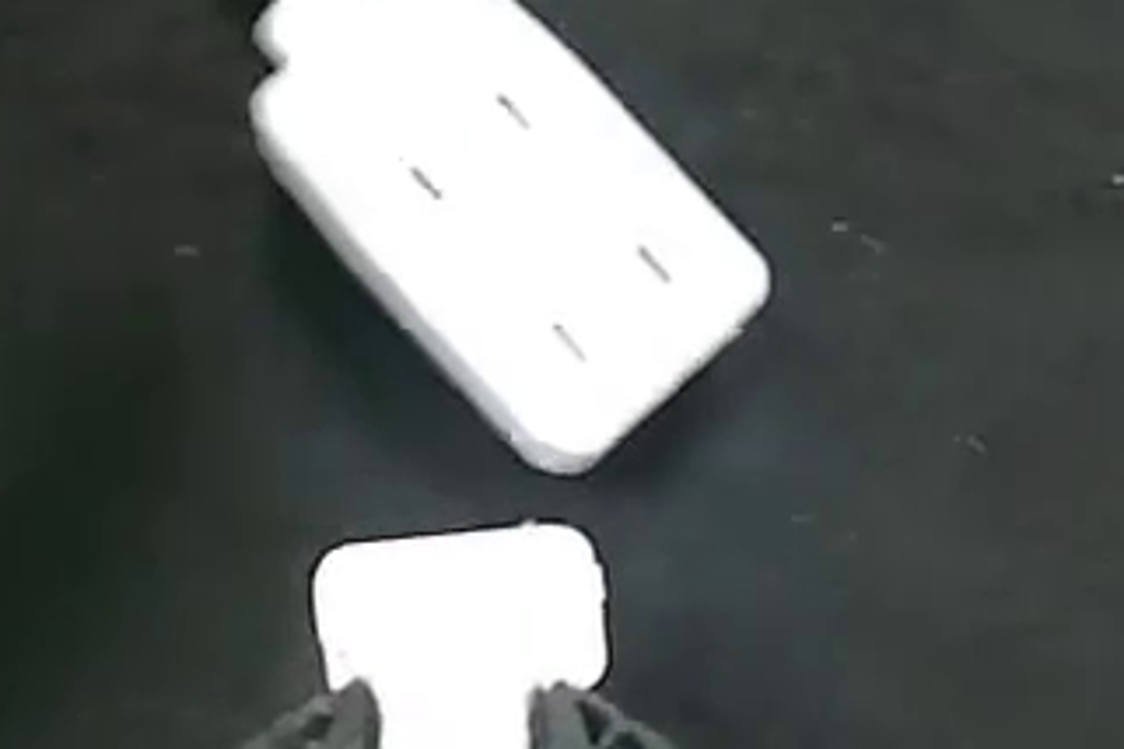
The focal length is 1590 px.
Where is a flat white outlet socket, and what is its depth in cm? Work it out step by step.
Pixel: (516, 253)
Edge pixels: (371, 293), (600, 82)
Size in the image = √((600 - 371)² + (293 - 82)²) = 311 px
Physical size ≈ 3.2 cm
Distance = focal length · physical size / size in the image = 1590 · 3.2 / 311 = 16.4 cm
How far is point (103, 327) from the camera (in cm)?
17.4
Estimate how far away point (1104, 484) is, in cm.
18.9
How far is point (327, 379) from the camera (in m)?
0.177
